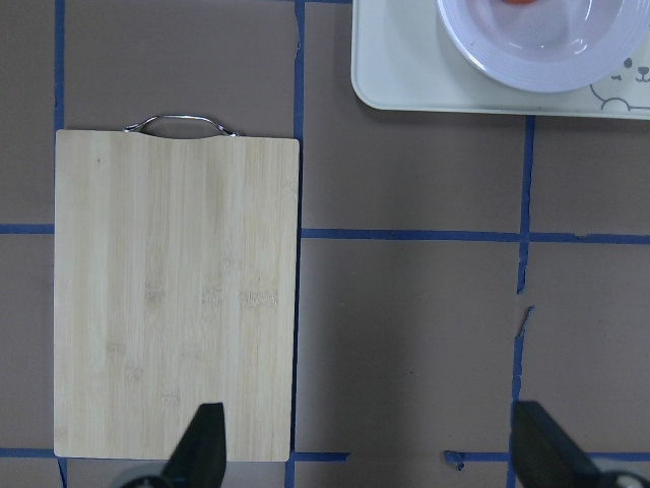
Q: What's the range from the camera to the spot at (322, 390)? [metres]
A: 0.497
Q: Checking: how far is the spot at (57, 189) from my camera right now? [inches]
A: 18.1
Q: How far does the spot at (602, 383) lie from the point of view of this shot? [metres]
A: 0.504
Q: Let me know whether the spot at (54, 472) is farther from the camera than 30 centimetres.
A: Yes
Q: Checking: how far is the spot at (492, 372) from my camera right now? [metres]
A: 0.499
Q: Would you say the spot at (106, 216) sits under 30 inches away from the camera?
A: Yes
